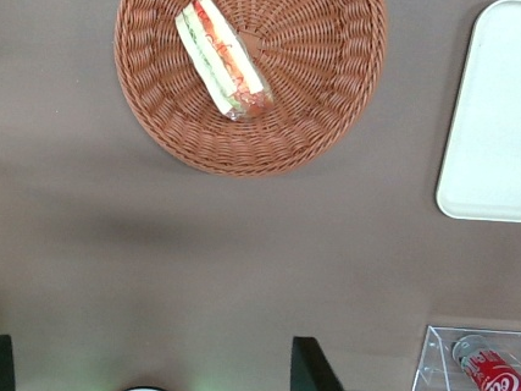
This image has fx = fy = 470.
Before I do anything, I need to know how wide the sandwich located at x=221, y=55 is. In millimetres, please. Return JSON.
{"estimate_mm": 52}
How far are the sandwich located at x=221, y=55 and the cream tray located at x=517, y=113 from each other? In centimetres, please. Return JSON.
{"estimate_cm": 38.0}
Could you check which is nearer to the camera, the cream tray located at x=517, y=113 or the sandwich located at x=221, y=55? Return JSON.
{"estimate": "sandwich"}
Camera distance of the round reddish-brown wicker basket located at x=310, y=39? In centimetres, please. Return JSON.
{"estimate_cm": 54.4}
